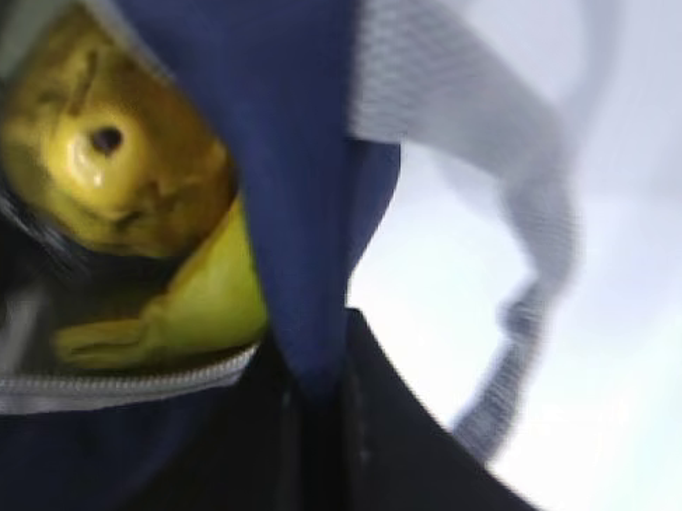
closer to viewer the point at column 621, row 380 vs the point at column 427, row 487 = The point at column 427, row 487
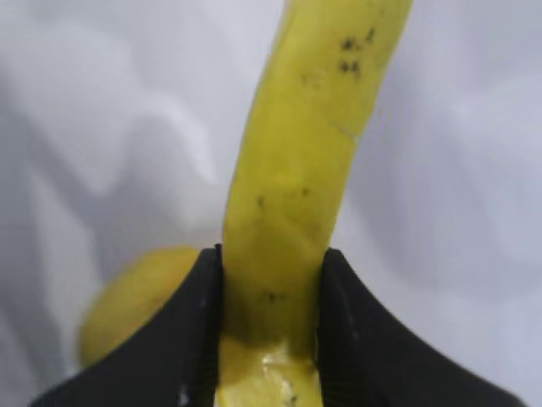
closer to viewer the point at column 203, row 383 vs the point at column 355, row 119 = The point at column 203, row 383
